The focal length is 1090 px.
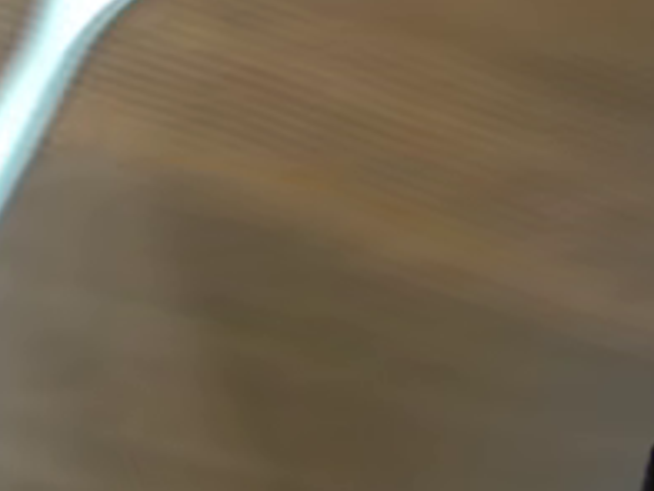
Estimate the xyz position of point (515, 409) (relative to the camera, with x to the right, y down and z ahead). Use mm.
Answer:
(41, 36, 265)

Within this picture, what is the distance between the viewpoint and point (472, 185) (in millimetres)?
245

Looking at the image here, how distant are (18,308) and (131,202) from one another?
0.037 meters

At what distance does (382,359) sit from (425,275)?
2.2 centimetres

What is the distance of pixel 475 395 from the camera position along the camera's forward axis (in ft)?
0.863

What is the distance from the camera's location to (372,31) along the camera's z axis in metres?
0.232

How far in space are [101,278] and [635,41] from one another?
0.125m

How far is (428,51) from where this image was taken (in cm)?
23.4

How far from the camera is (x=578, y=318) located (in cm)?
25.8

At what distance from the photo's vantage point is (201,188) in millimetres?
241

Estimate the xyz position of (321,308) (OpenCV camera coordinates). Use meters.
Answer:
(-0.002, 0.014, 0.252)

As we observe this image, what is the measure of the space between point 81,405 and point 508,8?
13.1cm

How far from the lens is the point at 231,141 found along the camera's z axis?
0.779 ft

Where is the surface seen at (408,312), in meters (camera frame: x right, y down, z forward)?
(0.017, 0.014, 0.254)

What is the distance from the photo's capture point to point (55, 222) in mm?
240

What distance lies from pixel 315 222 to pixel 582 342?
0.216 ft

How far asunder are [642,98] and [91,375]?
0.136 m

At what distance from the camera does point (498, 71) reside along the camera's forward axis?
0.779 ft
